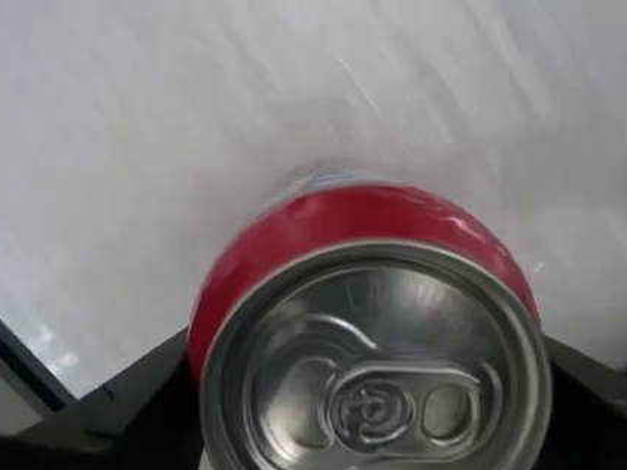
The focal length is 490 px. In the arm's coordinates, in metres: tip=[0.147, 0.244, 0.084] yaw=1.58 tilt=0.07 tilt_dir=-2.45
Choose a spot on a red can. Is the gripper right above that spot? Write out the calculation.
Red can: at (367, 371)
Spot straight below the gripper: (365, 351)
Offset right in the picture ≈ -0.001 m
Offset up in the picture ≈ 0.010 m (as if seen from straight overhead; perspective puts the point's pixel below the landing spot)
Picture right, in the arm's axes = (cos(yaw), sin(yaw)) = (cos(1.58), sin(1.58)) = (-0.009, 1.000)
Picture up, in the arm's axes = (-sin(yaw), cos(yaw)) = (-1.000, -0.009)
Move = offset right × picture right + offset up × picture up = -0.001 × (-0.009, 1.000) + 0.010 × (-1.000, -0.009) = (-0.010, -0.001) m
Goal = tip + move = (0.147, 0.244) + (-0.010, -0.001) = (0.137, 0.243) m
Distance to move = √((-0.010)² + (-0.001)²) = 0.010 m
Lined up (within 0.02 m)? 0.010 < 0.02, so yes
